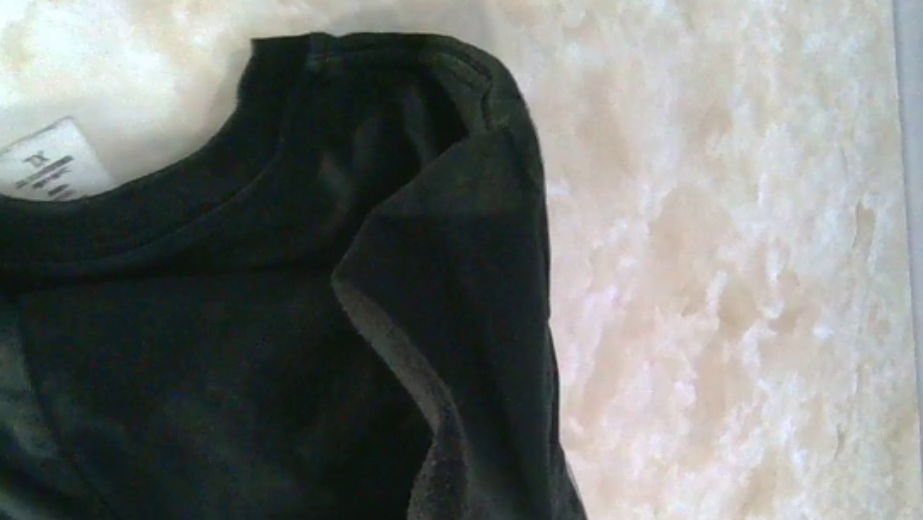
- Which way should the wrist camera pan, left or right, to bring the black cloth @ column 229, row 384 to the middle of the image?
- left
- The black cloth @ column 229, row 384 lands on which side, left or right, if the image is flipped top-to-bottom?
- left
